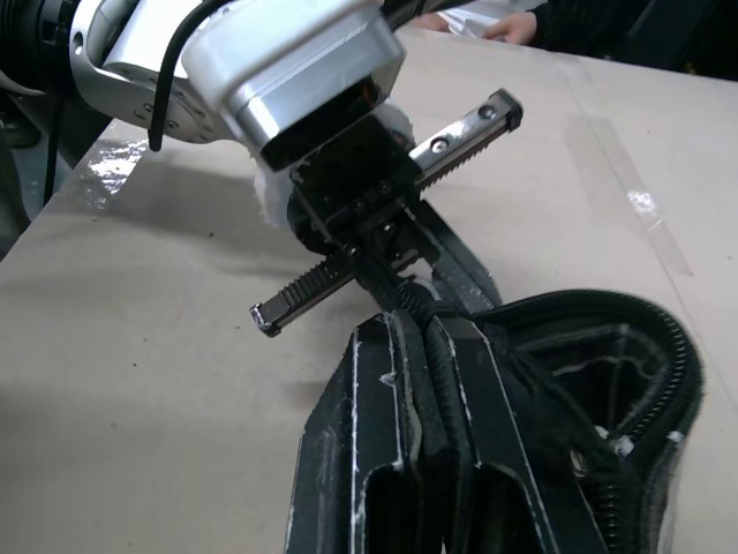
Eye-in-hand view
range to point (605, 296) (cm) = 9.8
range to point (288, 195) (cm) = 16.6
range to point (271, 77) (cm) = 9.8
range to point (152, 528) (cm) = 15.7
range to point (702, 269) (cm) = 29.4
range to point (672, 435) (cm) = 7.1
